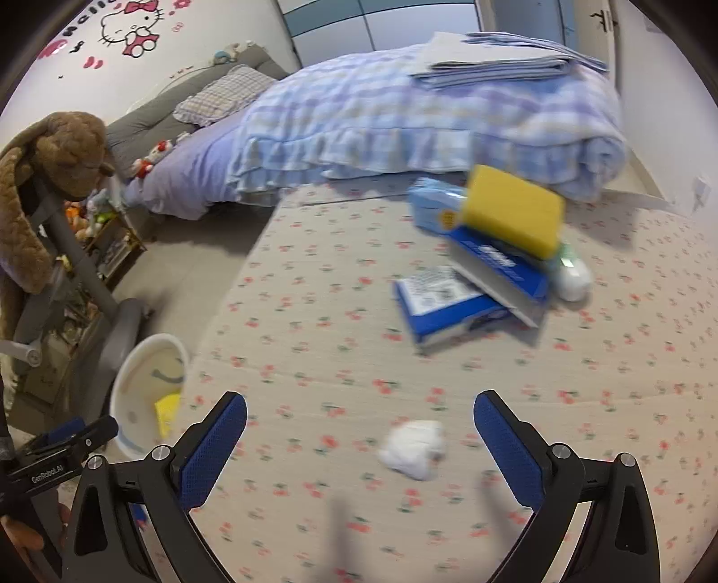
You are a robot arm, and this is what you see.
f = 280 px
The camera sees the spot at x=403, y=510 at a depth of 157 millimeters.
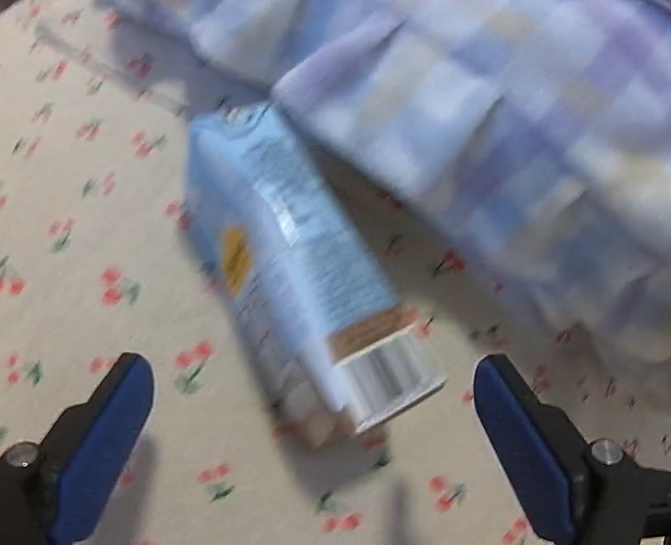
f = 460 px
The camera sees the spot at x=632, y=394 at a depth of 229 millimeters.
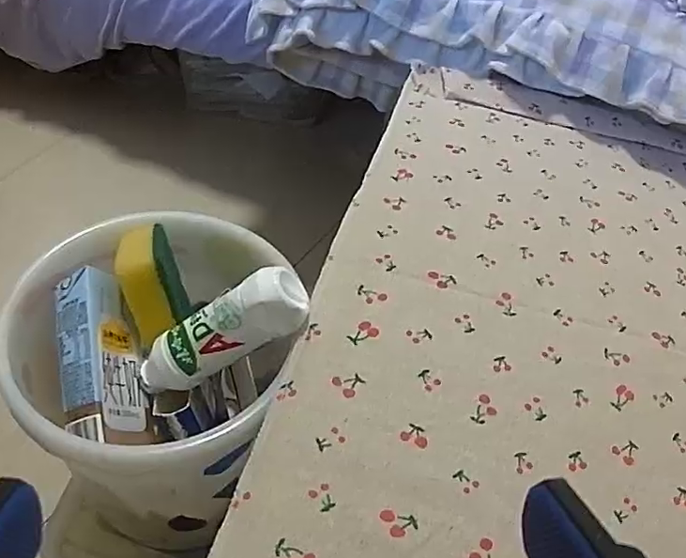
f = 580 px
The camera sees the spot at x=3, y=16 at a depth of 955 millimeters.
